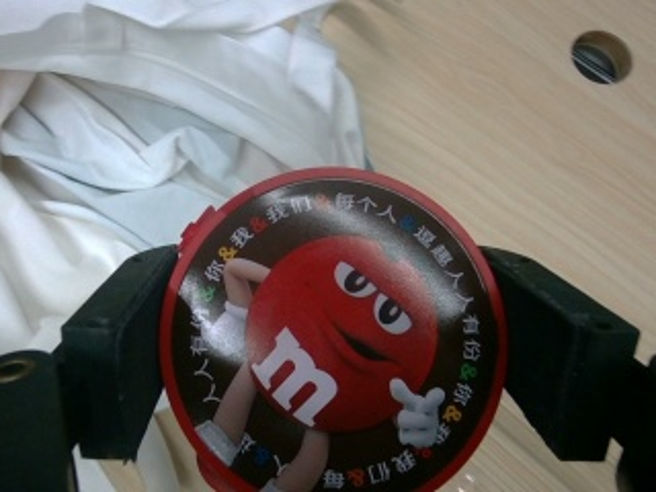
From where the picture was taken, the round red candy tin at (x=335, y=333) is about 3 inches away.
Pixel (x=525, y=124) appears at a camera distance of 14 inches.
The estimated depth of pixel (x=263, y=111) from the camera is 11 inches.
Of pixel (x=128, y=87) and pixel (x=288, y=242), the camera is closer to pixel (x=288, y=242).
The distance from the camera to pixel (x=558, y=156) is 14 inches.
